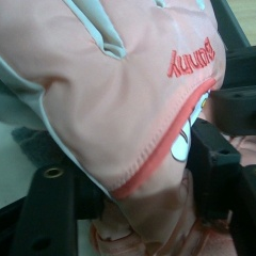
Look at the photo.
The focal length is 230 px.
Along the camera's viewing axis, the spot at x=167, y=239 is 8 cm out.
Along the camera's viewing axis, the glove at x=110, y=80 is 7 cm out.
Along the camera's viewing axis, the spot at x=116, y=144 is 7 cm out.
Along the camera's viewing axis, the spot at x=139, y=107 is 7 cm out.
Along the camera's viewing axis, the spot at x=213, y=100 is 12 cm out.
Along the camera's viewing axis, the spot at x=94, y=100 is 7 cm out.
